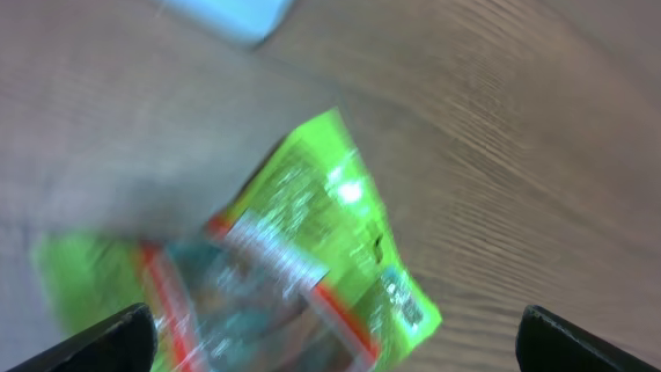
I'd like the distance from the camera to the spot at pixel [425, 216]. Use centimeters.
23.4 centimeters
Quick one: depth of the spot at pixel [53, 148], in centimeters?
17.7 centimeters
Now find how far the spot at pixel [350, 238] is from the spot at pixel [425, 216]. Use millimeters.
65 millimeters
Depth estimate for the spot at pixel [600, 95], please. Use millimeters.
304 millimeters
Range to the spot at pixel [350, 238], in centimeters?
19.2 centimeters
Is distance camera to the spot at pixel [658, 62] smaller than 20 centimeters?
no
